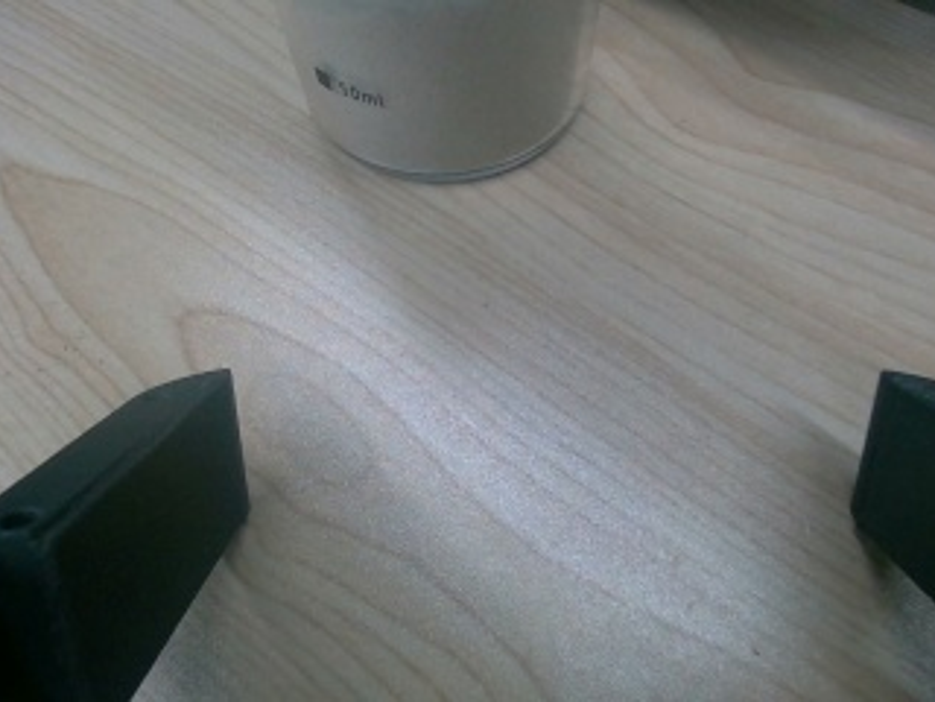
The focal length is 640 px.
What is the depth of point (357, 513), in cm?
8.8
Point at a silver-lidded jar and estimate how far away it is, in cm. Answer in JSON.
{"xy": [445, 80], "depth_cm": 9.4}
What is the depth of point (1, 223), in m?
0.113
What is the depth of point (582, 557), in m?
0.085
